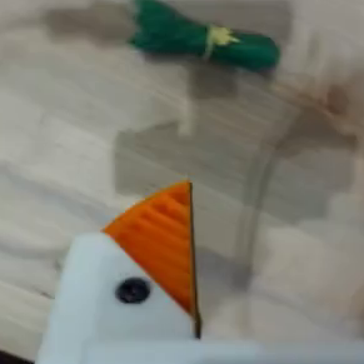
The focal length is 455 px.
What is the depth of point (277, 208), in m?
0.36
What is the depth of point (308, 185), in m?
0.36
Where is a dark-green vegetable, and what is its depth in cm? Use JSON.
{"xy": [202, 40], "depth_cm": 30.7}
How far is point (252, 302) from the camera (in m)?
0.38
